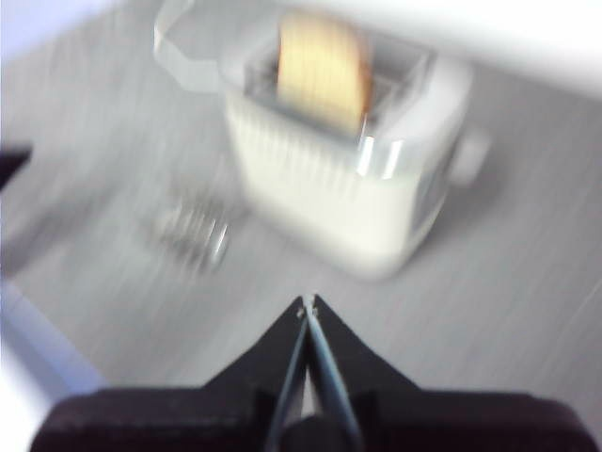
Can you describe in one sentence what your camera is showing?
A blurry view past my dark gripper shows a white toaster with a slice of bread sticking out of it, standing on a grey surface.

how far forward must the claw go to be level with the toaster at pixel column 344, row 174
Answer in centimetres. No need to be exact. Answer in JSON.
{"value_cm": 29}

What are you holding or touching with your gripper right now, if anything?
Nothing.

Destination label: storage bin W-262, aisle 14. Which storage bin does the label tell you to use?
Bin W-262

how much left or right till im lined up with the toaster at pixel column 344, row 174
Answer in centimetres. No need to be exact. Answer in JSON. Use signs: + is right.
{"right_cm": 3}

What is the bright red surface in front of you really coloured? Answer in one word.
Grey

